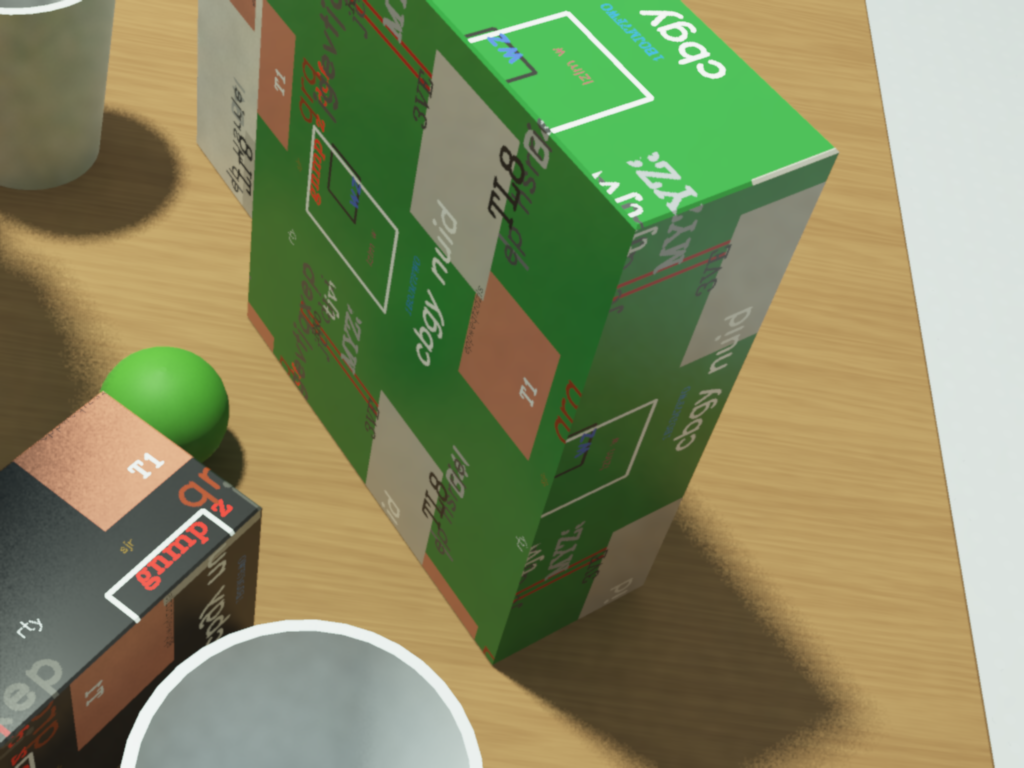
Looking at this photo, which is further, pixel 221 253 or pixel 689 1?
pixel 689 1

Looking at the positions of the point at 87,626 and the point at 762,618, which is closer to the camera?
the point at 87,626

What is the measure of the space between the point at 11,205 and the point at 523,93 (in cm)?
29.2

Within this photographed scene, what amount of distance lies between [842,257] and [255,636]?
34.9 cm

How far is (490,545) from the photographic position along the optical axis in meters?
0.440

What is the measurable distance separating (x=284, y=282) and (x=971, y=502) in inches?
42.32

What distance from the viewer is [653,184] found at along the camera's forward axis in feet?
1.083

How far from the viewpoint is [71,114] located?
0.544 m

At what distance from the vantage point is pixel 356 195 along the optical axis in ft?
1.415

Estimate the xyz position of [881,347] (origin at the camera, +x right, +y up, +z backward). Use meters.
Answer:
(0.149, 0.015, -0.593)

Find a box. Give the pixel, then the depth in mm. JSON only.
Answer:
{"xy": [520, 272], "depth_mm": 368}

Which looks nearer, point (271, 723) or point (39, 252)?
point (271, 723)

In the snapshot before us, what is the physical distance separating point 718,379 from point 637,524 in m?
0.067

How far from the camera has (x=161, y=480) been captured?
1.342 feet

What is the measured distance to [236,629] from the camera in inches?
17.64

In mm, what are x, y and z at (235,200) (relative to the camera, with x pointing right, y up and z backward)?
(-110, 73, -583)

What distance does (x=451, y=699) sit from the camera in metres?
0.364

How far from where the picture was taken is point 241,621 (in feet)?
1.469
